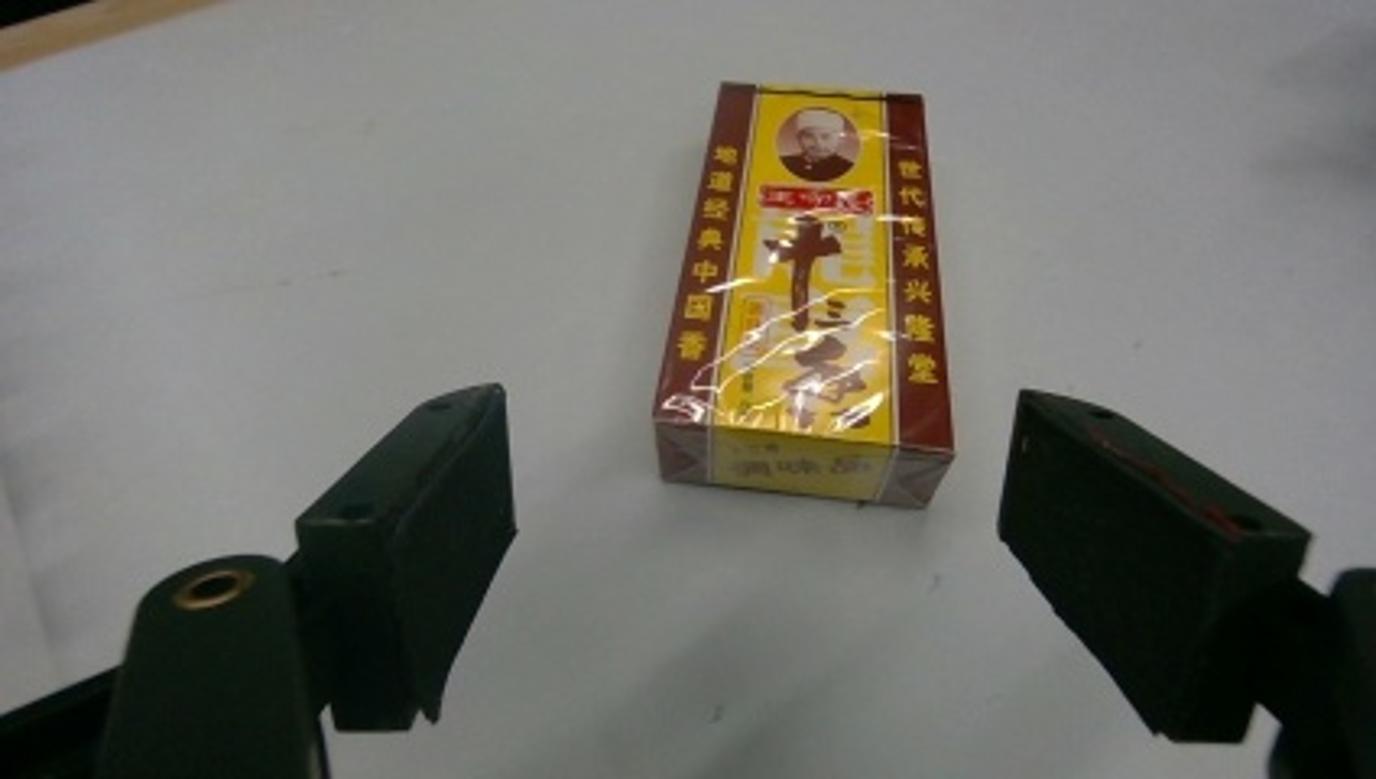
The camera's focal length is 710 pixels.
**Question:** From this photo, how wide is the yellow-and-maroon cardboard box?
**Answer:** 5.7 cm or so.

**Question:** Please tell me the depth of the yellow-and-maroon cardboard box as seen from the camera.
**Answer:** 14.1 cm from the camera.

